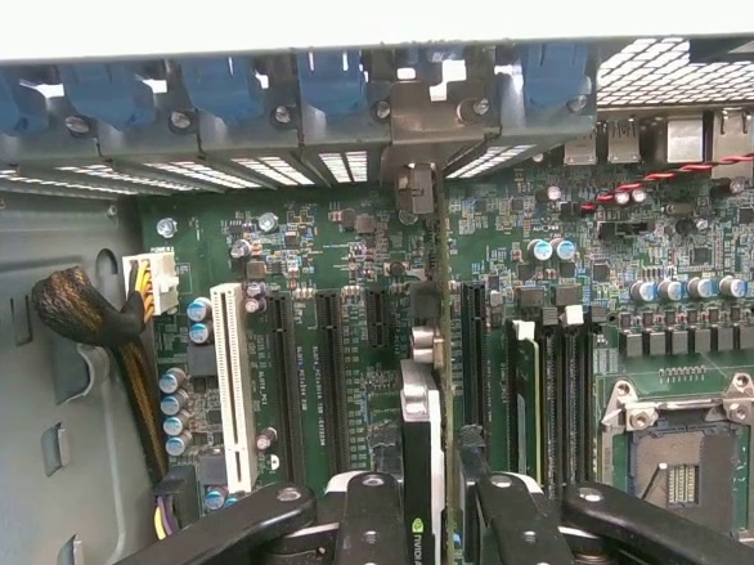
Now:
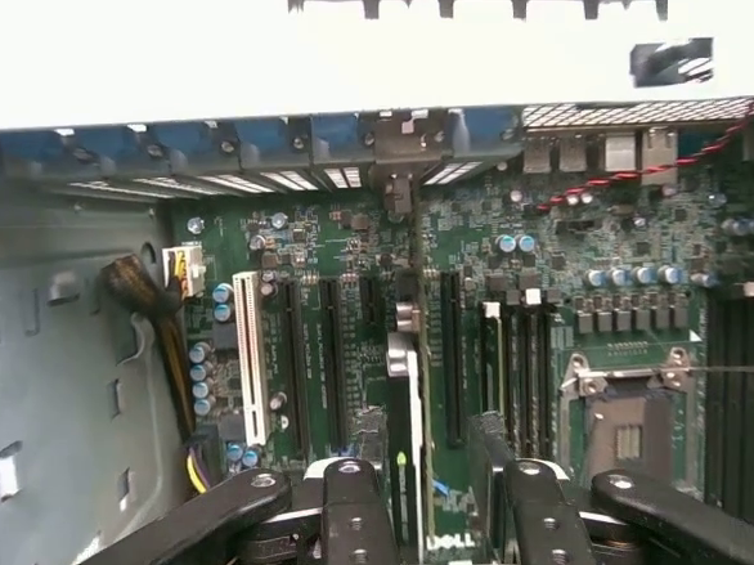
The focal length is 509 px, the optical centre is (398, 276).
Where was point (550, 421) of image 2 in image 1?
[590, 460]
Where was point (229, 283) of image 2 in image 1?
[207, 298]
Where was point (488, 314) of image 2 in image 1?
[520, 336]
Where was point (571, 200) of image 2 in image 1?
[621, 197]
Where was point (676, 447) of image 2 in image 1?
[738, 490]
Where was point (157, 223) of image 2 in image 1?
[120, 225]
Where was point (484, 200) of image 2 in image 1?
[514, 197]
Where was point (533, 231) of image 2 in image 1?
[572, 234]
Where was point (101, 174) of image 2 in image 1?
[1, 159]
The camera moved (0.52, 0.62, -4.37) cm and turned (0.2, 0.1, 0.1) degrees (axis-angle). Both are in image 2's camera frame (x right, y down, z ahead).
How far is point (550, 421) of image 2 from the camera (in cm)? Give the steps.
Same point in image 1: (590, 460)
Lens distortion: small
Without the rotation = (590, 460) rotated by (-0.2, -0.1, -0.1) degrees = (590, 462)
Disparity in y = 462 − 421 = 41 px
Pixels from centre = 462 − 276 = 186 px
Depth = (focal length × move down − pixels from centre × move ahead) ÷ disparity = (509 × 0.62 − 186 × (-4.37)) ÷ 41 = (315.58 − (-812.82)) ÷ 41 = 1128.4 ÷ 41 = 27.5 cm
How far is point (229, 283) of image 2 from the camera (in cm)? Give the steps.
Same point in image 1: (207, 298)
Lens distortion: small
Without the rotation = (207, 298) rotated by (-0.2, -0.1, -0.1) degrees = (206, 300)
Disparity in x = 206 − 229 = -23 px
Pixels from centre = 206 − 398 = -192 px
Depth = (focal length × move right − pixels from centre × move ahead) ÷ disparity = (509 × 0.52 − (-192) × (-4.37)) ÷ (-23) = (264.68 − 839.04) ÷ (-23) = -574.36 ÷ (-23) = 25.0 cm
